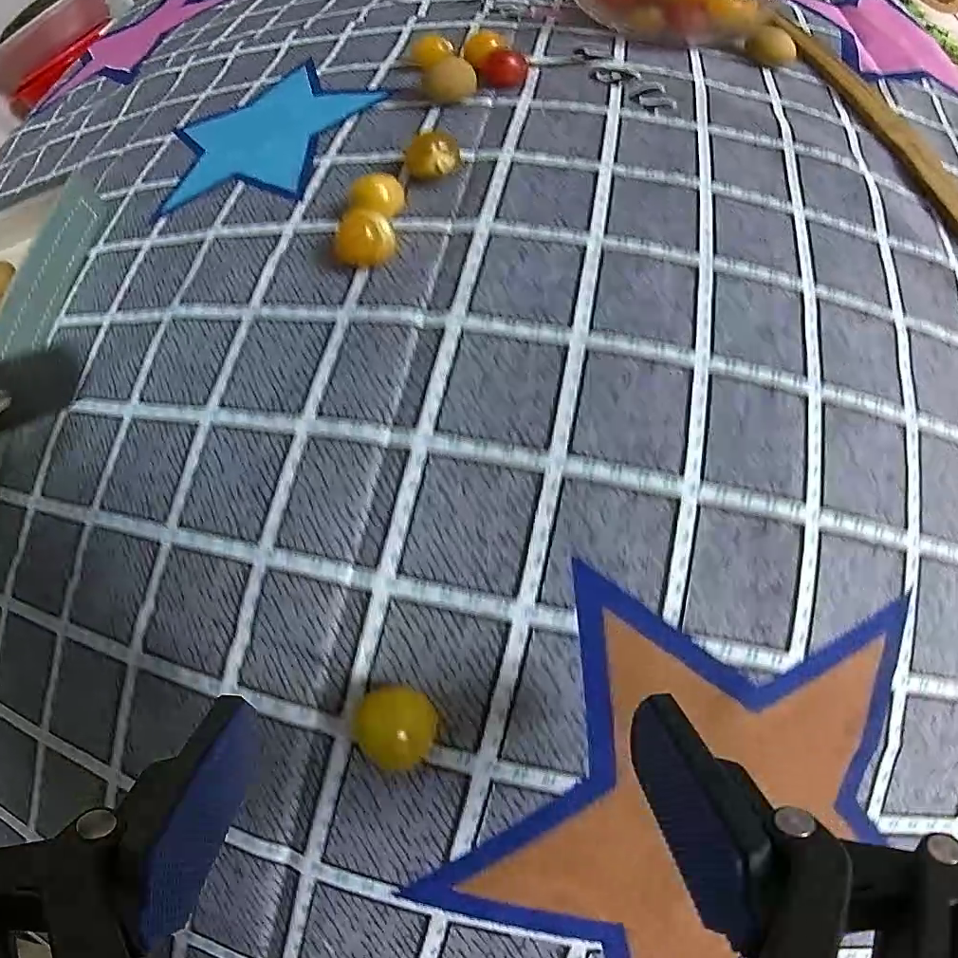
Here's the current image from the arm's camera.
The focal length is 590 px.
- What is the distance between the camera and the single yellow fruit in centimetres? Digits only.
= 13.9
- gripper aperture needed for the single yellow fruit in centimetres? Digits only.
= 2.3
